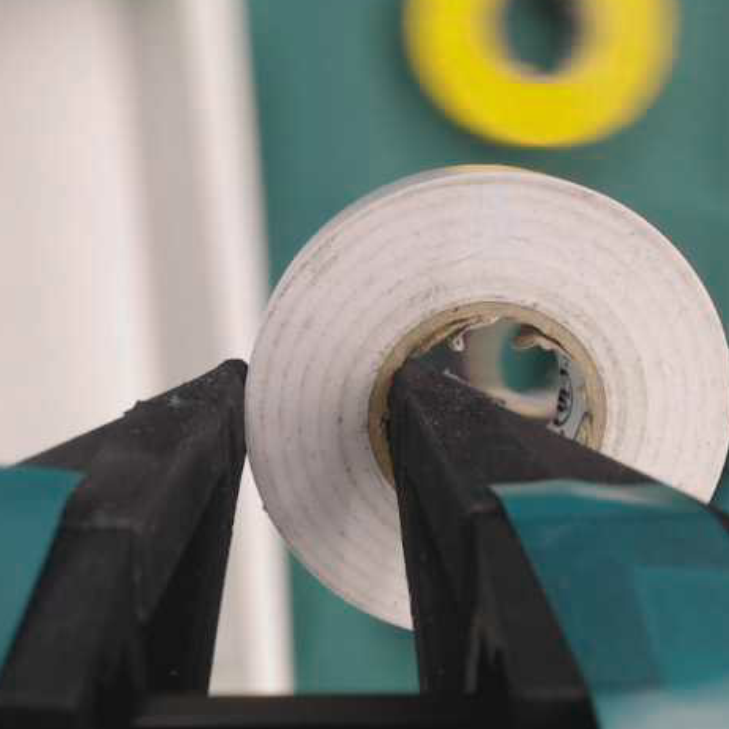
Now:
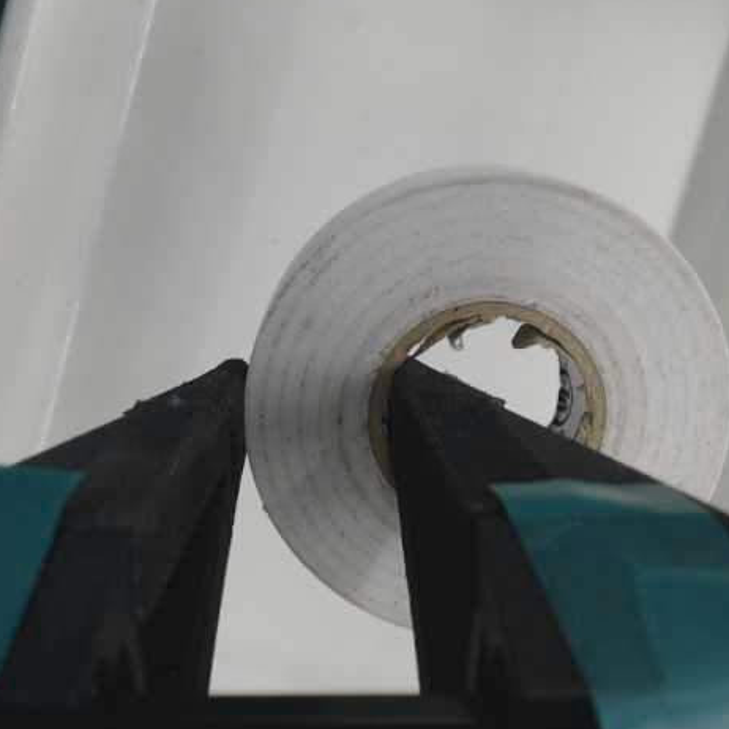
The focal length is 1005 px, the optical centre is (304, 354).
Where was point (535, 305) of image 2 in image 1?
moved
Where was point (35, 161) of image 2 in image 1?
out of view
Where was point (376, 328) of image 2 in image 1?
moved
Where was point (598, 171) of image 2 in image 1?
[62, 205]
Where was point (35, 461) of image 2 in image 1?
on the gripper
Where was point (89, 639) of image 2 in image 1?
on the gripper
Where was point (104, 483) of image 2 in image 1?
on the gripper
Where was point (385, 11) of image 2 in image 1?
out of view
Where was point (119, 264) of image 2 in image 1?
out of view
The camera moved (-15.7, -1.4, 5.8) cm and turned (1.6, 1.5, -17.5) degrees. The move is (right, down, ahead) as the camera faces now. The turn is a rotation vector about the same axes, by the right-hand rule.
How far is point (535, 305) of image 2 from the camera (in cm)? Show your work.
Match in image 1: it moved, so can't triangulate
Estimated depth ≈ 14.2 cm
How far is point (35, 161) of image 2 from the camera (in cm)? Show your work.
Match in image 1: out of view, so can't triangulate
Estimated depth ≈ 26.4 cm
